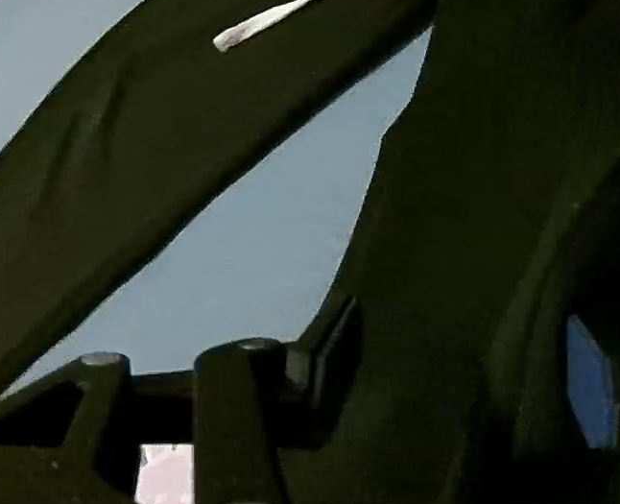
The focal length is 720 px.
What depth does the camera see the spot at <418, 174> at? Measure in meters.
~0.261 m
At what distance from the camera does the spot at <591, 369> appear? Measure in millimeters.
~105 mm
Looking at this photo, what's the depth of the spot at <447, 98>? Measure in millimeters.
~271 mm
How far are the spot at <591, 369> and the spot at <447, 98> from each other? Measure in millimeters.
~184 mm
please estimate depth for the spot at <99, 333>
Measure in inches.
~13.7 in
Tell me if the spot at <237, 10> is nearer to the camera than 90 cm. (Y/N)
Y
